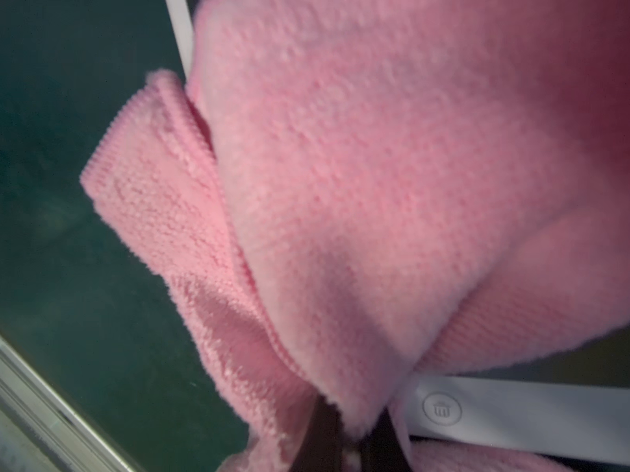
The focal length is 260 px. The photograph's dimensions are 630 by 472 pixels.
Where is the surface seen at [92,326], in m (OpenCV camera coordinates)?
(-0.126, 0.048, 0.161)

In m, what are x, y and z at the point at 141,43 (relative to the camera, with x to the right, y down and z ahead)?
(-0.063, -0.066, 0.101)

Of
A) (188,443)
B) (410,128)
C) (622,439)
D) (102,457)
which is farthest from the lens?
(102,457)

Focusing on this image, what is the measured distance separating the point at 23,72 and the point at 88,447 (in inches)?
8.65

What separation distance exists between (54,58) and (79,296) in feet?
0.362

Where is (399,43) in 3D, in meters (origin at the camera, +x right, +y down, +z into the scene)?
(0.017, -0.037, 0.052)

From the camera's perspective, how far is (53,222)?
14.7cm

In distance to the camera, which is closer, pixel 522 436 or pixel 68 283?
pixel 522 436

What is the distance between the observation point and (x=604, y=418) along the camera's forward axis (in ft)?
0.262

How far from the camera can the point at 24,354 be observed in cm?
19.6

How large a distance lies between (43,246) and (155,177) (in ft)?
0.405

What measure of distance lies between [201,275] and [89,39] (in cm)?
9.9

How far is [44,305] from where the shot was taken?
172 millimetres

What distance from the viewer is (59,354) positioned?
0.181m

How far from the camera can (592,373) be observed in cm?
7.7

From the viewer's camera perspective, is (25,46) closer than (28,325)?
Yes

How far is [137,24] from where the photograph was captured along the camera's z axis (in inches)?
3.93

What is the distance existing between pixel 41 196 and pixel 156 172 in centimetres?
10.8

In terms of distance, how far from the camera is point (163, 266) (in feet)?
0.304

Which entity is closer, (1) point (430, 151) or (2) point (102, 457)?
(1) point (430, 151)

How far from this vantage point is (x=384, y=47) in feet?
0.172

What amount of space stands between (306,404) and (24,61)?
17.5cm

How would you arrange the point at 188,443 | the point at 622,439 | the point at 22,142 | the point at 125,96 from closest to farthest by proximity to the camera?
the point at 622,439, the point at 125,96, the point at 22,142, the point at 188,443
